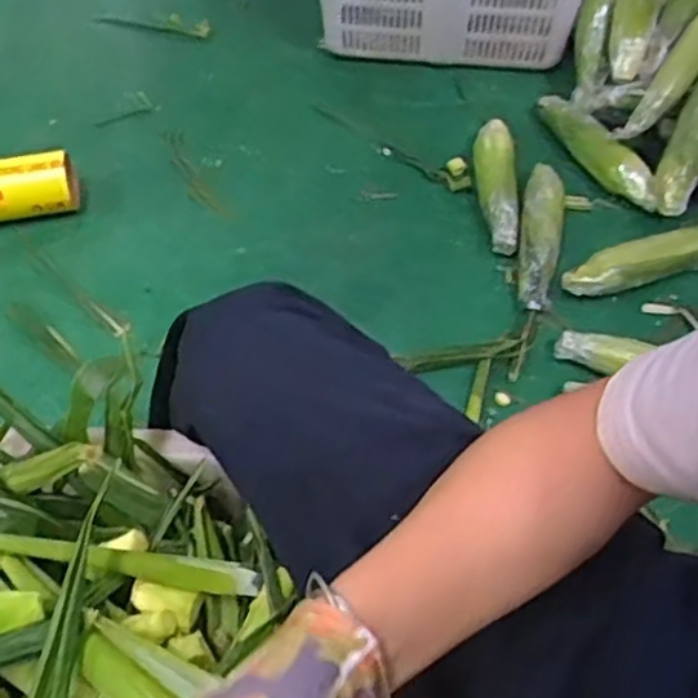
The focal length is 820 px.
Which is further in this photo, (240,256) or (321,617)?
(240,256)

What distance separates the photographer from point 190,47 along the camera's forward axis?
146.1 centimetres

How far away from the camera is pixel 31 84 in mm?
1414

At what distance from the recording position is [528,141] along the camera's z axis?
1319 millimetres

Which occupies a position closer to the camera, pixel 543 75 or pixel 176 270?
pixel 176 270

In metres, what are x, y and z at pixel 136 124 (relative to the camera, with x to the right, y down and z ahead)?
(-0.359, -0.377, 1.383)

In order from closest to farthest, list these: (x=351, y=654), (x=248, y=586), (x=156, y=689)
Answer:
(x=351, y=654), (x=156, y=689), (x=248, y=586)

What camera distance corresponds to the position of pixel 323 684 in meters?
0.305

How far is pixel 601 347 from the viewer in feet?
3.477

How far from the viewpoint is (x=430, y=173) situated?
4.319 feet

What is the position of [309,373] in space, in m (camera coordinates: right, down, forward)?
(-0.024, 0.015, 0.490)

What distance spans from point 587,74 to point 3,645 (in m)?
1.243

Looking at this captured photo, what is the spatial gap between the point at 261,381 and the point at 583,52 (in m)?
1.127

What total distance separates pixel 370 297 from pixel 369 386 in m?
0.740

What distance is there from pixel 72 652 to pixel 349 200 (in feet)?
2.966

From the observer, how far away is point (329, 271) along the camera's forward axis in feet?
4.037

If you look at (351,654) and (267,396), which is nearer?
(351,654)

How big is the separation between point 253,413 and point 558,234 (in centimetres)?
81.7

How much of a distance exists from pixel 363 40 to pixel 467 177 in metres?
0.355

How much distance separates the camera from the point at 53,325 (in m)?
1.106

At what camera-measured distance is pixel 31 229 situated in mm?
1205

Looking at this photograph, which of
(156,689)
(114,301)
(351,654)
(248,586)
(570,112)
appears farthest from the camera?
(570,112)

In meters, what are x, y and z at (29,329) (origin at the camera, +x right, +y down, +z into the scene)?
(-0.436, -0.026, 1.106)
